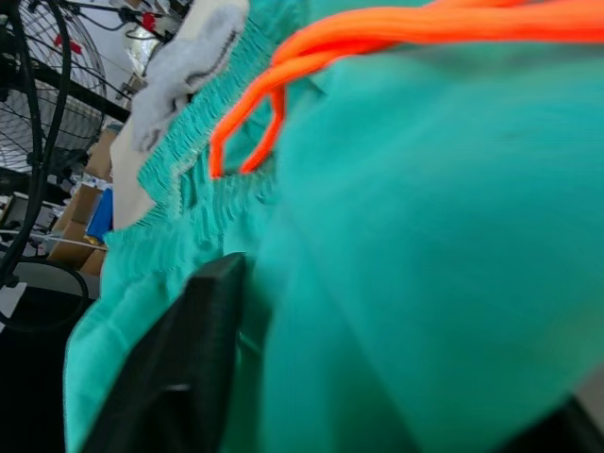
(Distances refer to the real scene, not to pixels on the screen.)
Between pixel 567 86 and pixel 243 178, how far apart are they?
87 mm

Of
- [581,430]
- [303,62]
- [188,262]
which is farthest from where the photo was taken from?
[188,262]

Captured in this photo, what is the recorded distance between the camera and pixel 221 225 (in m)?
0.12

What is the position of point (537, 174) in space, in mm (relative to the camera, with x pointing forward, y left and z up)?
(63, -40, 9)

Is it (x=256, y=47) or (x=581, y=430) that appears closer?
(x=581, y=430)

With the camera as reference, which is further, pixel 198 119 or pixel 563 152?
pixel 198 119

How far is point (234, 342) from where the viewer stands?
71 millimetres

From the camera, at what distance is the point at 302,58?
0.08 m

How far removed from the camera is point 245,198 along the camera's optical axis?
116mm

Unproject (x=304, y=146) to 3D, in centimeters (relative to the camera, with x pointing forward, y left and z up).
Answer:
(7.9, -0.1, 1.6)

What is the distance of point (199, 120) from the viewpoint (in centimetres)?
16.1

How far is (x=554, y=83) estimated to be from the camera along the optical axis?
0.07 m

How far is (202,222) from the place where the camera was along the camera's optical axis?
4.94 inches

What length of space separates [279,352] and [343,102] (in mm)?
51

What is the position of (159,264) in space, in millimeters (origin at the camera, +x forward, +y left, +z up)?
(135, 53, -15)

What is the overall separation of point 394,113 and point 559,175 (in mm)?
30

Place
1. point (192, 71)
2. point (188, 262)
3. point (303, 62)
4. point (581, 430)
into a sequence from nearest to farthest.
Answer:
point (581, 430)
point (303, 62)
point (188, 262)
point (192, 71)

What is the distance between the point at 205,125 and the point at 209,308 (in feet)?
0.35

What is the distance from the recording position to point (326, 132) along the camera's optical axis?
0.07 meters

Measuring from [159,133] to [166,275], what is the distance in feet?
0.85

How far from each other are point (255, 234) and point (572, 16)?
84 mm

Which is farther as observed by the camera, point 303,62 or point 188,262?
point 188,262

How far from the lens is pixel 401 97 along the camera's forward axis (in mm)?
69
